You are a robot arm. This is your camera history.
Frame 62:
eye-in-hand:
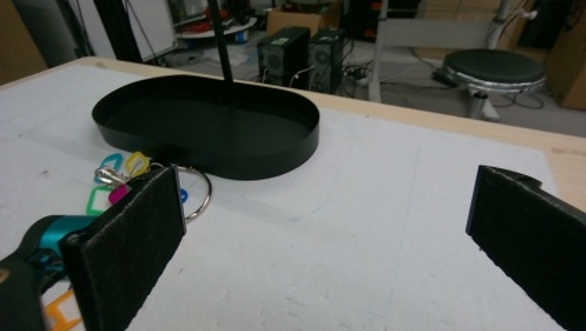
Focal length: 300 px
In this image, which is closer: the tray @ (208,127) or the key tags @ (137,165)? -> key tags
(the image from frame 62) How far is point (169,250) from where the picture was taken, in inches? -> 3
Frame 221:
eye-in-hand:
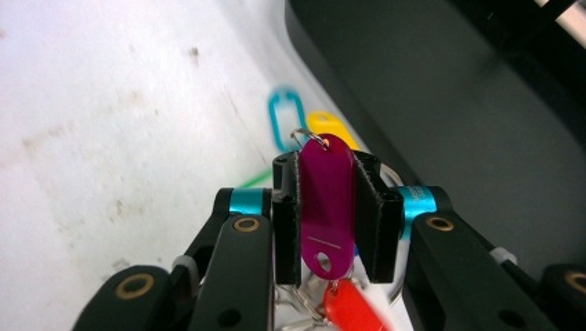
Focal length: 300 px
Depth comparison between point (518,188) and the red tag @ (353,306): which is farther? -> point (518,188)
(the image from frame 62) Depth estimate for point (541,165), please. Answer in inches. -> 12
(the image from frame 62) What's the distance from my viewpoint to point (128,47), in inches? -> 54
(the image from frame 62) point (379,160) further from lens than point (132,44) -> no
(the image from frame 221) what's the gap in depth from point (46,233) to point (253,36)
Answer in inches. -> 2
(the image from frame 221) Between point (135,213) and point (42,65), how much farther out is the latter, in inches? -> 1
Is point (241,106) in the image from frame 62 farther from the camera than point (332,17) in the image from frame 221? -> yes
